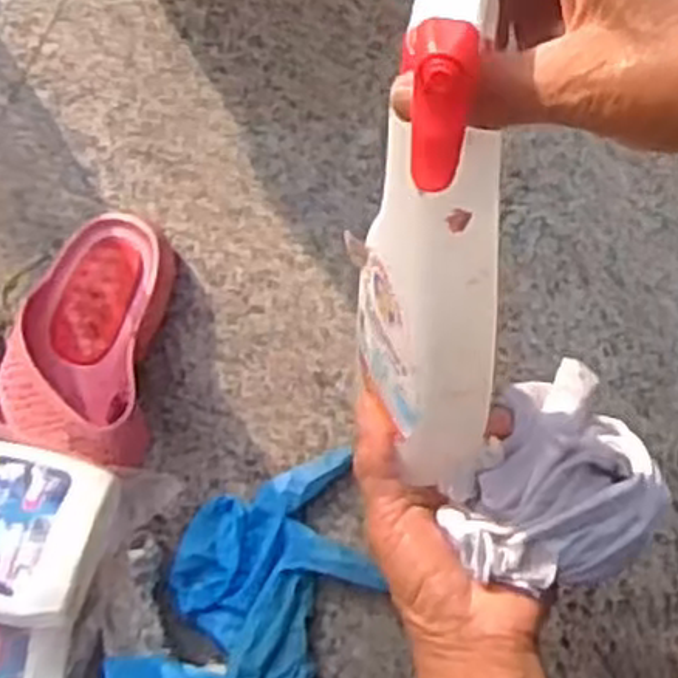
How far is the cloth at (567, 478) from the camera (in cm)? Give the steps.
Opposite edges: (461, 562), (638, 436)
Actual size: about 10.5 cm
Apparent size = sqrt((638 - 461)^2 + (562 - 436)^2) = 217 px
Focal length: about 1060 px
Distance = focal length * actual size / apparent size = 1060 * 10.5 / 217 = 51.3 cm
